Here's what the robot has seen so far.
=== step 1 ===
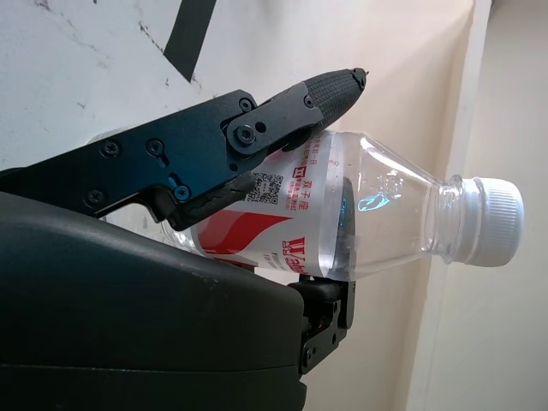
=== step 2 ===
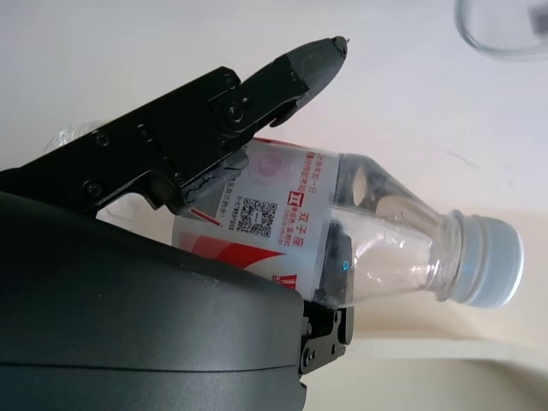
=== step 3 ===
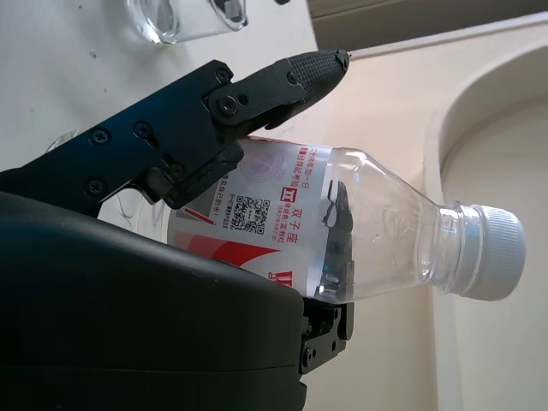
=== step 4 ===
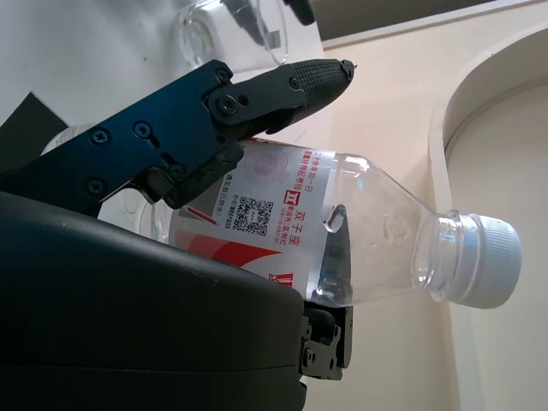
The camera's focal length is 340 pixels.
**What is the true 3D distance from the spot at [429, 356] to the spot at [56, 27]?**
64 centimeters

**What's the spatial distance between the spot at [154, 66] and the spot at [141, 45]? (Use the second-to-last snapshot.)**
2 centimeters

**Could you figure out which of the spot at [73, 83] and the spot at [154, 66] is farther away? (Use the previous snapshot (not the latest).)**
The spot at [154, 66]

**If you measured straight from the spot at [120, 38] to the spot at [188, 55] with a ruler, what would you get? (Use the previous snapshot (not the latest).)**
9 centimeters

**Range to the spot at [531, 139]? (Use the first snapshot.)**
68 centimeters

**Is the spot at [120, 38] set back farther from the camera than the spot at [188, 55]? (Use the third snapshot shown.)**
No

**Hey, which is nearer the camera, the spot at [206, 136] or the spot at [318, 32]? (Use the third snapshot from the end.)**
The spot at [206, 136]

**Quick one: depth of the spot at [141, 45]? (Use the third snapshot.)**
31 centimeters

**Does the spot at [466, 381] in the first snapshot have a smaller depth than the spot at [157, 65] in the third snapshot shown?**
No

